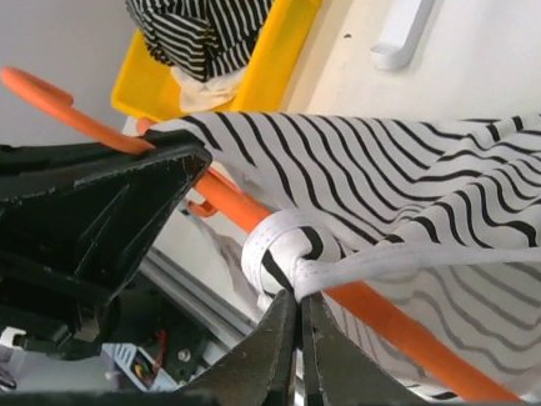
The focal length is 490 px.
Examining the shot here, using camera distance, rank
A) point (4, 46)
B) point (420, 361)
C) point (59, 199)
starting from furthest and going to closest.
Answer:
point (4, 46)
point (59, 199)
point (420, 361)

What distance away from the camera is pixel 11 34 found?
683mm

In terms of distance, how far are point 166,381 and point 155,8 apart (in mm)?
410

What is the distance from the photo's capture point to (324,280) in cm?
13.5

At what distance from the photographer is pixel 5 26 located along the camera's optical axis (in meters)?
0.677

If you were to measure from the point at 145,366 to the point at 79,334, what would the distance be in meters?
0.402

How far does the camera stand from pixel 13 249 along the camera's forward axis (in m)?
0.205

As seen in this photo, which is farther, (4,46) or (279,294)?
(4,46)

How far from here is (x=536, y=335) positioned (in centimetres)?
26.1

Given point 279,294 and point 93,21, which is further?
point 93,21

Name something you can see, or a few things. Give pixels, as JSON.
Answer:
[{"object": "fabric", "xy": [462, 201]}]

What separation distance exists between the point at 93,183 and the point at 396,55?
31.1 centimetres

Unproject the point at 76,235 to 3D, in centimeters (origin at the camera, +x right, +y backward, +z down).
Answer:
(-8.5, -22.3, 1.5)

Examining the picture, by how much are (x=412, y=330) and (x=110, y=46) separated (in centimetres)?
72.5

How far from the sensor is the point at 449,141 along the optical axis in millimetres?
377

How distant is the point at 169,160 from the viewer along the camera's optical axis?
0.225m

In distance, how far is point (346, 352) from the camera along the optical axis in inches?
3.60

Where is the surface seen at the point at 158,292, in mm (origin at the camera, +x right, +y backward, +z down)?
(-133, -592, 108)
